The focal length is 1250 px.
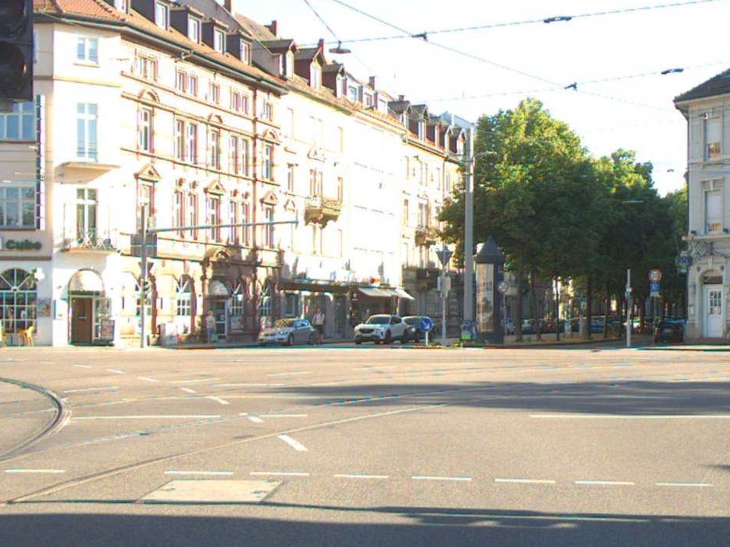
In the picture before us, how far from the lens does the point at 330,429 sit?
48.2ft

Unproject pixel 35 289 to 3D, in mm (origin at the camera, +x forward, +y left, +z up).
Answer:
(64017, 16307, -777)

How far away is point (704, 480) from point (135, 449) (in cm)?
560

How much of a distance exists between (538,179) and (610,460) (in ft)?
191

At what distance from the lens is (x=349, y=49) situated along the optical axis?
34802mm

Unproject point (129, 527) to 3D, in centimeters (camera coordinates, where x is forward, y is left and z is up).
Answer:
(812, 149, -155)

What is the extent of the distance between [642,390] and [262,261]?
179 ft

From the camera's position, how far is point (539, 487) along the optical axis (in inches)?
401

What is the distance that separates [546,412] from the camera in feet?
55.9

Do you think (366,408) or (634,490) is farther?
(366,408)

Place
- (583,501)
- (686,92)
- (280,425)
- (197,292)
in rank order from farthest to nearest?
(197,292) > (686,92) > (280,425) > (583,501)

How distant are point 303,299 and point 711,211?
99.2 ft

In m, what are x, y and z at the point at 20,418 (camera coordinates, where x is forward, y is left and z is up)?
(16.19, 4.33, -1.76)

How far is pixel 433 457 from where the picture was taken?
12.0 meters

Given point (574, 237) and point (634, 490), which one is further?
point (574, 237)

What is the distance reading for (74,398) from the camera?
20.1 meters

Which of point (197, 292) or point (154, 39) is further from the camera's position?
point (197, 292)

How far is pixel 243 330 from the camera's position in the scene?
73117mm

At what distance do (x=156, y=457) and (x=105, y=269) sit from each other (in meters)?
48.8

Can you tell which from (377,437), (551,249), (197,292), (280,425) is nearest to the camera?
(377,437)

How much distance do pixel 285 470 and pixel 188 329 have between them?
57160mm

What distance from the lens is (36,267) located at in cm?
5875

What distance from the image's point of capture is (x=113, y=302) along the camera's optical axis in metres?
59.7
